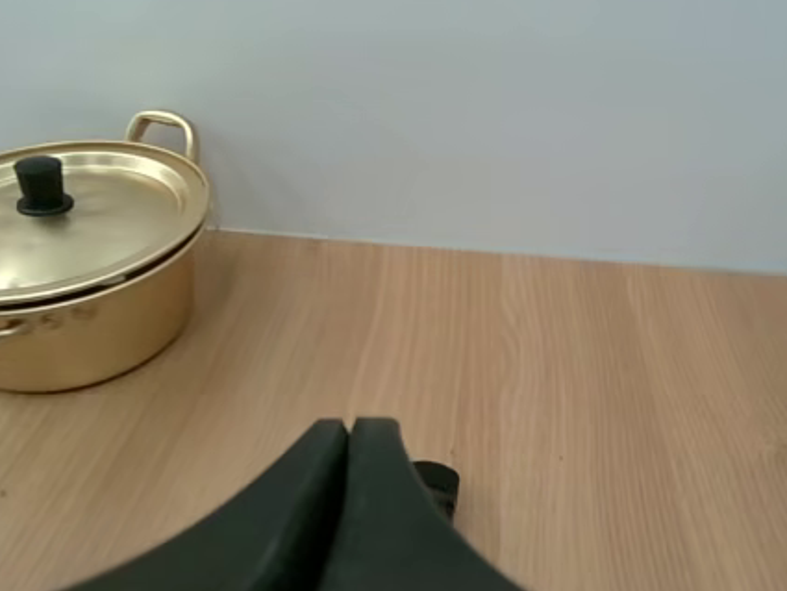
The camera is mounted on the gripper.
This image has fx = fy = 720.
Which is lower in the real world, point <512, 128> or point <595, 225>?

Point <595, 225>

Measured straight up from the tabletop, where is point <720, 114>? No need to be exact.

11 cm

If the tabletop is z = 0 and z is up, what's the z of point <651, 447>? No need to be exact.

0 cm

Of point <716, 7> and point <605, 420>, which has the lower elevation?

Point <605, 420>

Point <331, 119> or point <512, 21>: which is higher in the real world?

Point <512, 21>

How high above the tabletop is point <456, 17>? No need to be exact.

16 cm

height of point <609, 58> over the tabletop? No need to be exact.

14 cm

